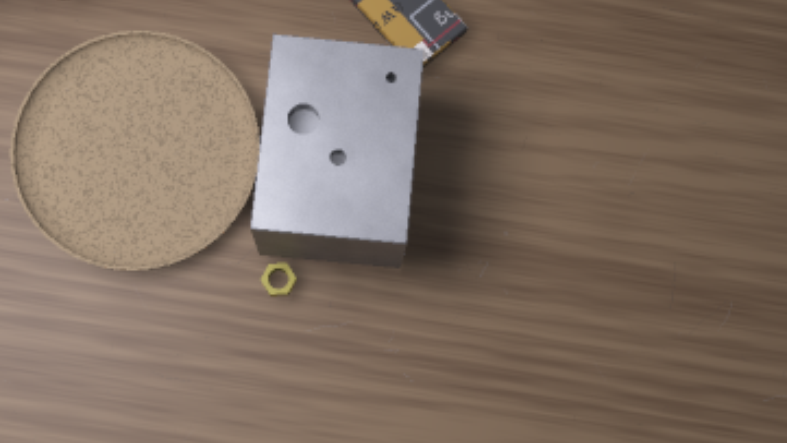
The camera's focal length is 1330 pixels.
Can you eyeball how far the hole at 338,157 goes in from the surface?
about 0.8 centimeters
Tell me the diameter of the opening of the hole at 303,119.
about 1.6 centimeters
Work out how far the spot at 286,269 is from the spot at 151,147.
about 9.9 centimeters
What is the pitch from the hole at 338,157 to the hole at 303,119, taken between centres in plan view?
about 2.5 centimeters
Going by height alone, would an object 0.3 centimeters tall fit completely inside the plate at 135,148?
yep
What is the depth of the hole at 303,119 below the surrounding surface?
about 1.0 centimeters
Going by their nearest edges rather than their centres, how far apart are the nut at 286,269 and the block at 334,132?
about 0.4 centimeters
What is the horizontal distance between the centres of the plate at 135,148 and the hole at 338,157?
about 10.9 centimeters
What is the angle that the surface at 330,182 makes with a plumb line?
about 90 degrees
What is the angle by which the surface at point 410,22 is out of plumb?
about 90 degrees
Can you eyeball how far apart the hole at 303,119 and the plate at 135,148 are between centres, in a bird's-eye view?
about 9.0 centimeters
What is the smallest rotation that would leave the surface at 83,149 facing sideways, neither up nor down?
about 90 degrees
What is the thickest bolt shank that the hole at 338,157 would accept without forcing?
about 0.8 centimeters
